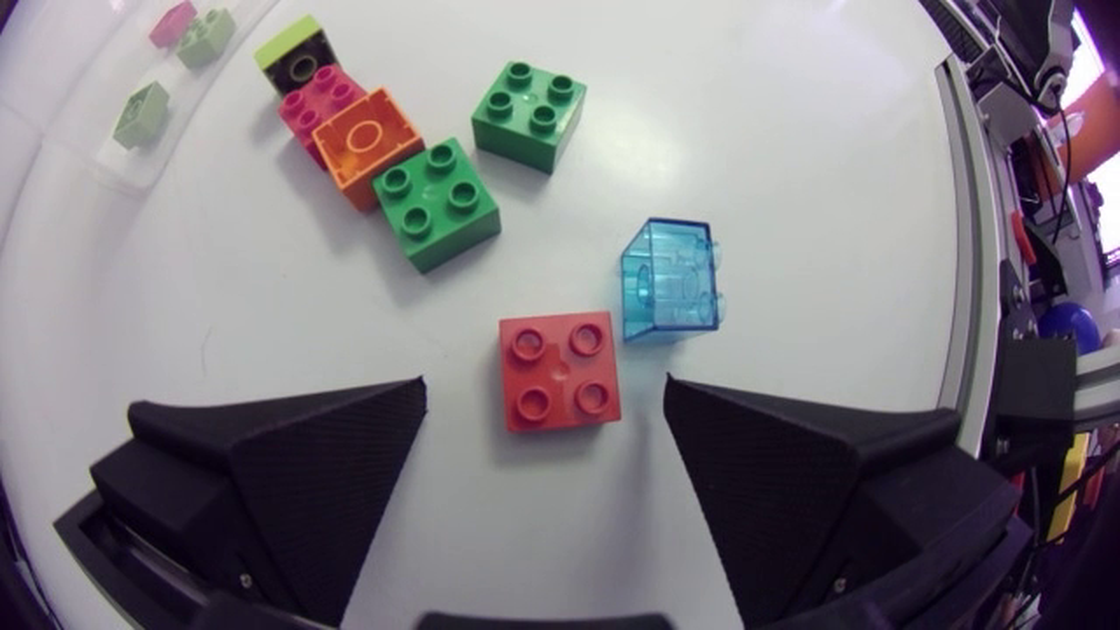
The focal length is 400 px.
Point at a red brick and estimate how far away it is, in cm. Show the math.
Position in the image: (560, 359)
Edges: (502, 377), (615, 366)
Span in the image = √((615 − 502)² + (377 − 366)²) = 114 px
Real span ≈ 3.2 cm
Depth = focal length × real span / span in the image = 400 × 3.2 / 114 = 11.2 cm
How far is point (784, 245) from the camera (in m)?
0.141
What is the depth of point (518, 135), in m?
0.125
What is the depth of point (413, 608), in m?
0.101
